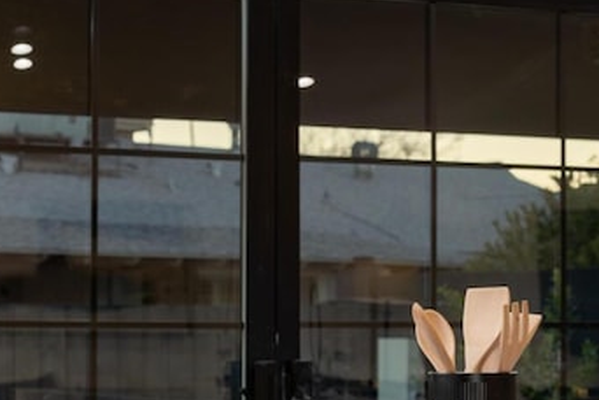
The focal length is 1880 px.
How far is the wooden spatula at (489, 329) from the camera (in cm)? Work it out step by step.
Opposite edges: (487, 287), (478, 371)
Actual span parallel to the image plane ≈ 12.2 cm
Span in pixels = √((487 - 478)² + (371 - 287)²) = 84 px
Distance from the camera = focal length × actual span / span in pixels = 1880 × 12.2 / 84 = 273.0 cm
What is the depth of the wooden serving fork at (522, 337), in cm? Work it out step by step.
Opposite edges: (523, 301), (510, 374)
Actual span parallel to the image plane ≈ 10.7 cm
Span in pixels = √((523 - 510)² + (374 - 301)²) = 74 px
Distance from the camera = focal length × actual span / span in pixels = 1880 × 10.7 / 74 = 271.8 cm
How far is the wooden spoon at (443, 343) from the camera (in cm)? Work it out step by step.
Opposite edges: (435, 310), (443, 372)
Actual span parallel to the image plane ≈ 9.1 cm
Span in pixels = √((443 - 435)² + (372 - 310)²) = 63 px
Distance from the camera = focal length × actual span / span in pixels = 1880 × 9.1 / 63 = 271.6 cm
